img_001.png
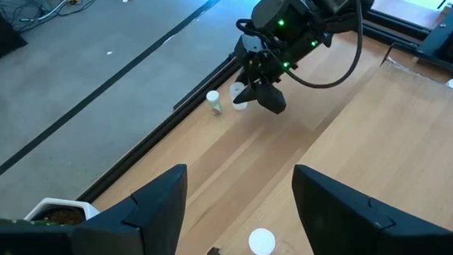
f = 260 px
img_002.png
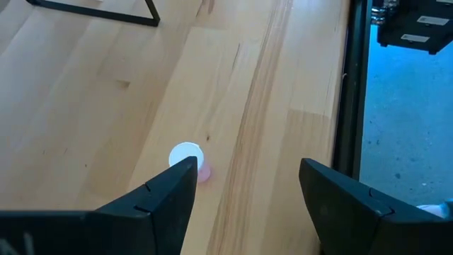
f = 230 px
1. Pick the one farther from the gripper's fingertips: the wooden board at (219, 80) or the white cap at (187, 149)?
the wooden board
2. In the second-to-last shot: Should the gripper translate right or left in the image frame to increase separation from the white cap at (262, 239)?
left
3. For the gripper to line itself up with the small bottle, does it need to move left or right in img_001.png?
left
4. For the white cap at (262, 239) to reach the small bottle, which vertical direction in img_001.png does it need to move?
up
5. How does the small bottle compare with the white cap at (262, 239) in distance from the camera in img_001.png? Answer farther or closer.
farther
